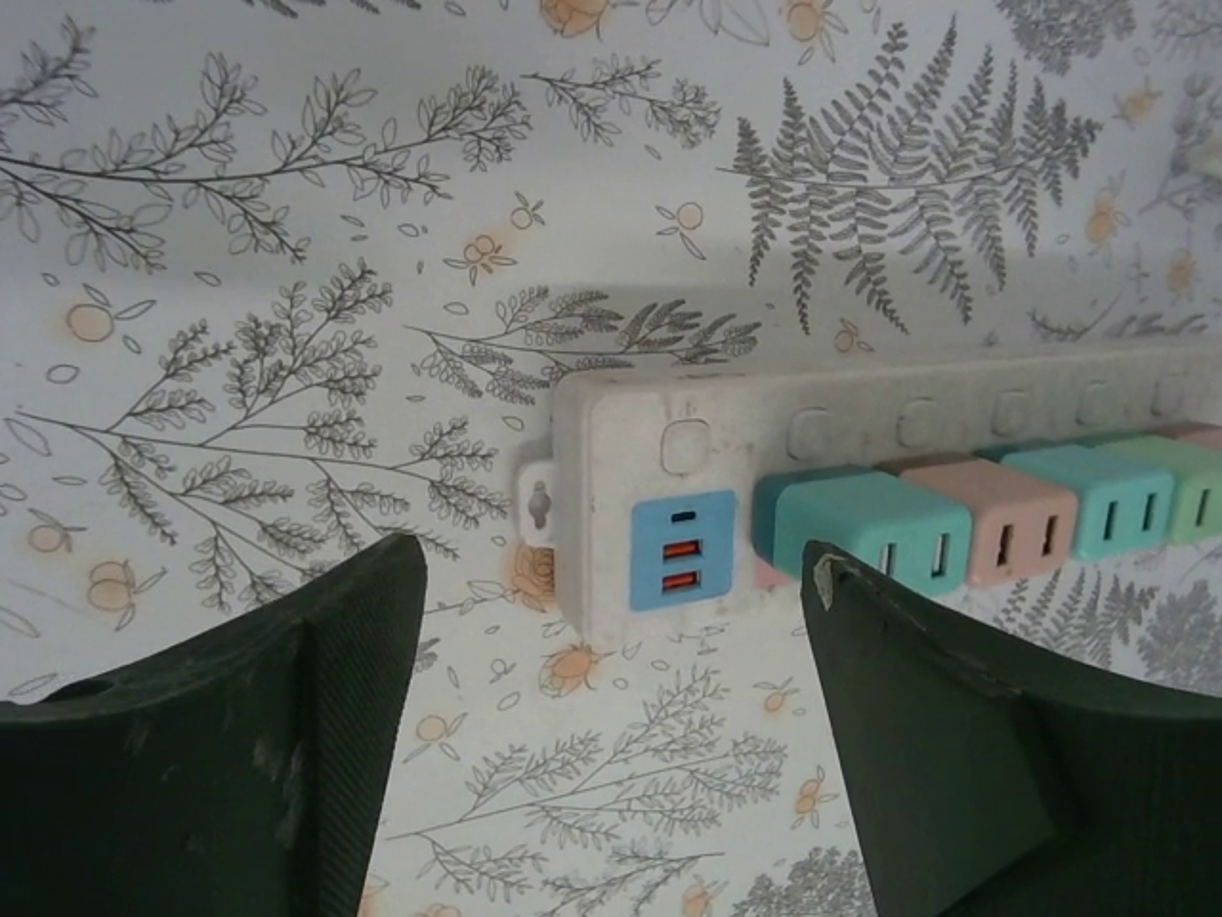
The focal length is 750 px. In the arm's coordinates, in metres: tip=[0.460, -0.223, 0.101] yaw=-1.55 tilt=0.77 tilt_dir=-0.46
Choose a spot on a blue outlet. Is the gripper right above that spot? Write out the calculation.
Blue outlet: pixel (680, 549)
Going straight down, the gripper lands at: (499, 472)
Gap right in the picture ≈ 0.046 m
Gap up in the picture ≈ -0.022 m
Picture right, in the arm's axes = (cos(yaw), sin(yaw)) = (cos(-1.55), sin(-1.55)) = (0.021, -1.000)
Picture up, in the arm's axes = (-sin(yaw), cos(yaw)) = (1.000, 0.021)
Move = gap right × picture right + gap up × picture up = 0.046 × (0.021, -1.000) + (-0.022) × (1.000, 0.021) = (-0.021, -0.046) m
Goal = tip + move = (0.460, -0.223) + (-0.021, -0.046) = (0.439, -0.269) m
Distance to move = √((-0.021)² + (-0.046)²) = 0.051 m
Lined up (within 0.02 m)? 0.051 ≥ 0.02, so no
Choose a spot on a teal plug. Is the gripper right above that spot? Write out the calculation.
Teal plug: pixel (892, 524)
Going straight down, the gripper lands at: (499, 472)
Gap right in the picture ≈ 0.079 m
Gap up in the picture ≈ -0.006 m
Picture right, in the arm's axes = (cos(yaw), sin(yaw)) = (cos(-1.55), sin(-1.55)) = (0.021, -1.000)
Picture up, in the arm's axes = (-sin(yaw), cos(yaw)) = (1.000, 0.021)
Move = gap right × picture right + gap up × picture up = 0.079 × (0.021, -1.000) + (-0.006) × (1.000, 0.021) = (-0.004, -0.079) m
Goal = tip + move = (0.460, -0.223) + (-0.004, -0.079) = (0.456, -0.302) m
Distance to move = √((-0.004)² + (-0.079)²) = 0.079 m
Lined up (within 0.02 m)? 0.079 ≥ 0.02, so no
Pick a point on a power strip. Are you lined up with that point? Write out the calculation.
Power strip: pixel (638, 438)
Going straight down, the gripper lands at: (499, 472)
Gap right in the picture ≈ 0.030 m
Gap up in the picture ≈ 0.012 m
Picture right, in the arm's axes = (cos(yaw), sin(yaw)) = (cos(-1.55), sin(-1.55)) = (0.021, -1.000)
Picture up, in the arm's axes = (-sin(yaw), cos(yaw)) = (1.000, 0.021)
Move = gap right × picture right + gap up × picture up = 0.030 × (0.021, -1.000) + 0.012 × (1.000, 0.021) = (0.013, -0.030) m
Goal = tip + move = (0.460, -0.223) + (0.013, -0.030) = (0.473, -0.253) m
Distance to move = √(0.013² + (-0.030)²) = 0.033 m
Lined up (within 0.02 m)? 0.033 ≥ 0.02, so no
